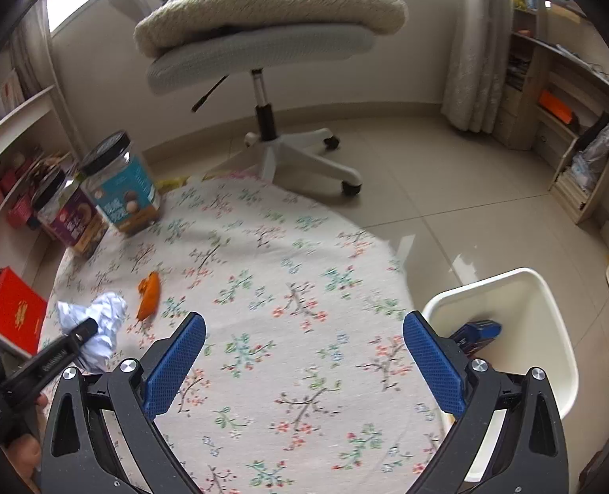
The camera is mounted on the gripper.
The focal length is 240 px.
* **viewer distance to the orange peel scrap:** 258 millimeters
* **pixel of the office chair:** x=266, y=49
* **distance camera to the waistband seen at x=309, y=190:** Not in frame
